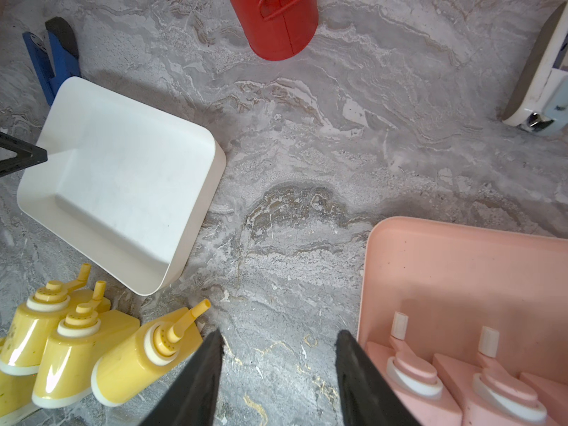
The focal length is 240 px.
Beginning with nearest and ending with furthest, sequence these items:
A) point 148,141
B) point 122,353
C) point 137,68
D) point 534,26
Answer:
point 122,353 < point 534,26 < point 148,141 < point 137,68

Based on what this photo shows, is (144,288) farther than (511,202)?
Yes

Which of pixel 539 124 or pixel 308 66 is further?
pixel 308 66

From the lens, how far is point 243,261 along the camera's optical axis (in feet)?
0.918

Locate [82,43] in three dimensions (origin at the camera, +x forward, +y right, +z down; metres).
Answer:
(0.384, -0.332, -0.260)

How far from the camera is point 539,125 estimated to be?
0.706 feet

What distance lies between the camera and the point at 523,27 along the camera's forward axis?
9.30 inches

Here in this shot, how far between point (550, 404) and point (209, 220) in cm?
32.7

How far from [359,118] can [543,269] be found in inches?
8.27

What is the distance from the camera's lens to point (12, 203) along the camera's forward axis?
1.278 feet

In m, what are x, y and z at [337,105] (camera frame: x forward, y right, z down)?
(0.272, 0.061, -0.115)

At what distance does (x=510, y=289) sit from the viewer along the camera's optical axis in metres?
0.216

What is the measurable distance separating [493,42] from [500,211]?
0.522ft

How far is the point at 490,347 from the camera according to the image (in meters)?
0.199

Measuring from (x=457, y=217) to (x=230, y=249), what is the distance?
0.241 metres

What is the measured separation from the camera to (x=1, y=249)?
0.384 metres

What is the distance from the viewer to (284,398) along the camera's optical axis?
25.4cm
